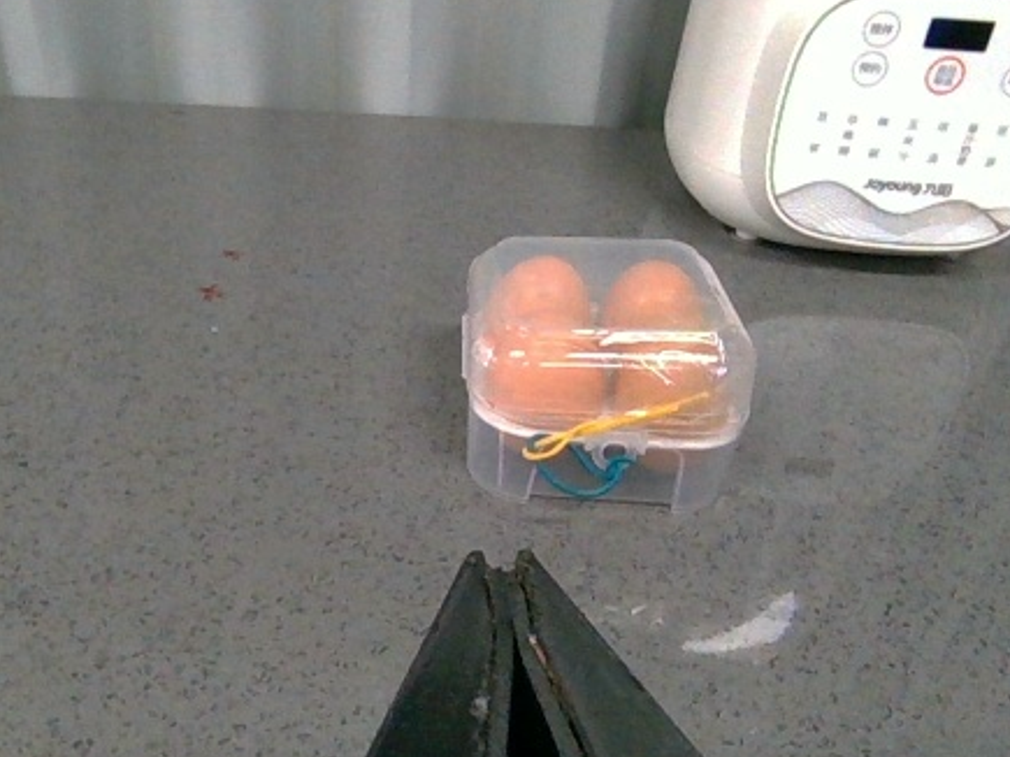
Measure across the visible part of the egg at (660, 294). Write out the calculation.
Actual size ≈ 3.4 cm
Endpoints: (607, 294), (700, 294)
Size in the image = 700 - 607 = 93 px
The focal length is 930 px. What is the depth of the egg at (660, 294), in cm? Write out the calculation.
Distance = focal length * actual size / size in the image = 930 * 3.4 / 93 = 34.0 cm
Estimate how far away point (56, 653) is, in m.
0.268
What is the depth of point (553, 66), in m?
0.742
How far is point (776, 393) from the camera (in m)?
0.412
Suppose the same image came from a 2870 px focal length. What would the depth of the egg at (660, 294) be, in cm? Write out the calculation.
Distance = focal length * actual size / size in the image = 2870 * 3.4 / 93 = 104.9 cm
